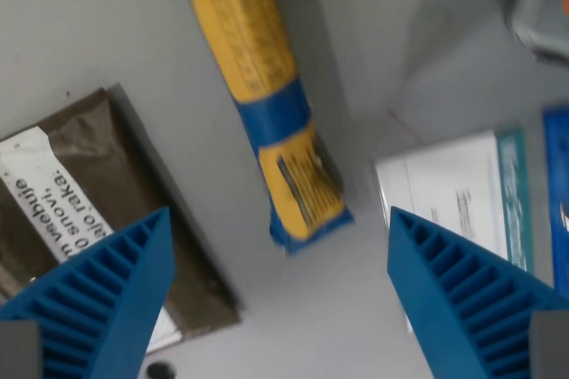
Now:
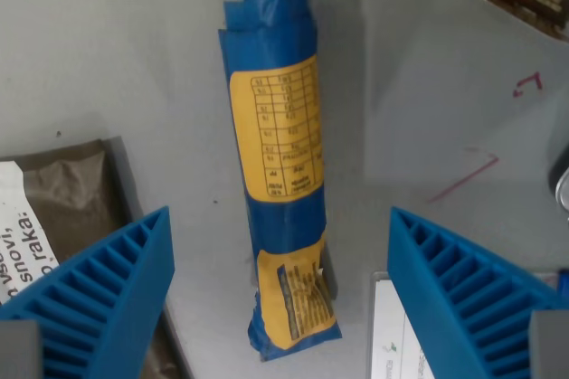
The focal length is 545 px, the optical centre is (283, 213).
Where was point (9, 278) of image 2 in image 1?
[59, 235]
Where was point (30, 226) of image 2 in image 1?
[65, 182]
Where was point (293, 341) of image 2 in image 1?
[309, 230]
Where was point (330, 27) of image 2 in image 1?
out of view
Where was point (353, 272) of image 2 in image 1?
[353, 160]
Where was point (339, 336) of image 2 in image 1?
[351, 218]
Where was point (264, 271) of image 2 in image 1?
[267, 167]
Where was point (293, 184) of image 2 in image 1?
[269, 77]
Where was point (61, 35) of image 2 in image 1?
[48, 5]
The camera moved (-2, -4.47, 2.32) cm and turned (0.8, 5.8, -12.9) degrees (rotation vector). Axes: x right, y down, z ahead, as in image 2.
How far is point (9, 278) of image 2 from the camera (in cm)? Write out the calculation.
Same point in image 1: (59, 235)
Lens distortion: small
Without the rotation = (59, 235) rotated by (-0.8, -5.8, 12.9) degrees = (-8, 184)
Parallax in y = 184 − 278 = -94 px
Pixels from centre = 184 − 213 = -29 px
Depth = (focal length × move down − pixels from centre × move ahead) / parallax = (545 × (-4.47) − (-29) × 2.32) / (-94) = (-2436.15 − (-67.28)) / (-94) = -2368.87 / (-94) = 25.2 cm
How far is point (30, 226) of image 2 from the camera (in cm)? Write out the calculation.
Same point in image 1: (65, 182)
Lens distortion: small
Without the rotation = (65, 182) rotated by (-0.8, -5.8, 12.9) degrees = (11, 132)
Parallax in y = 132 − 226 = -94 px
Pixels from centre = 132 − 213 = -81 px
Depth = (focal length × move down − pixels from centre × move ahead) / parallax = (545 × (-4.47) − (-81) × 2.32) / (-94) = (-2436.15 − (-187.92)) / (-94) = -2248.23 / (-94) = 23.9 cm
